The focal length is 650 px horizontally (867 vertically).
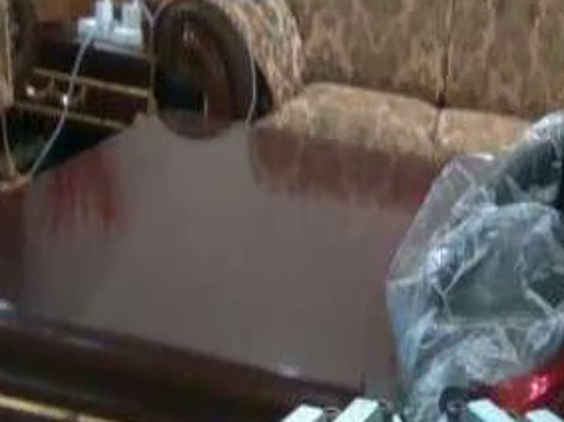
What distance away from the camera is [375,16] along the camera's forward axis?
229.8 cm

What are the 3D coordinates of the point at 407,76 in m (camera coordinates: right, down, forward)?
(0.451, -0.366, 2.283)

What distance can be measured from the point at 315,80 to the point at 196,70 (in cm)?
56.9

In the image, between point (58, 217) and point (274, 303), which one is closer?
point (274, 303)

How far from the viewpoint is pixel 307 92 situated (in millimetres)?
2147

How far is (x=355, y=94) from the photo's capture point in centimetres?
214.8

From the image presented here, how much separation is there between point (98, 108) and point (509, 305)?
6.690 feet

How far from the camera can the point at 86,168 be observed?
1129mm

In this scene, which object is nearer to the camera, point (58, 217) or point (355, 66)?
point (58, 217)

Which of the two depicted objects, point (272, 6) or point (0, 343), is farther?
point (272, 6)

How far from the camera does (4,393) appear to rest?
82.5 centimetres

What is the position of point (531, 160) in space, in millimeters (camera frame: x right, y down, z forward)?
(100, -16, 250)

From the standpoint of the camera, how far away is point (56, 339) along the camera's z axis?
0.739 metres

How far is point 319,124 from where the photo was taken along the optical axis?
1842 millimetres

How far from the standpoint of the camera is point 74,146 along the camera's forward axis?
2.182m

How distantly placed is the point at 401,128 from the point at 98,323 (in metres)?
1.251

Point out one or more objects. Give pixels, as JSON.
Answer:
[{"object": "clear plastic liner", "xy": [481, 273]}]

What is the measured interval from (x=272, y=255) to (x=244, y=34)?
1045mm
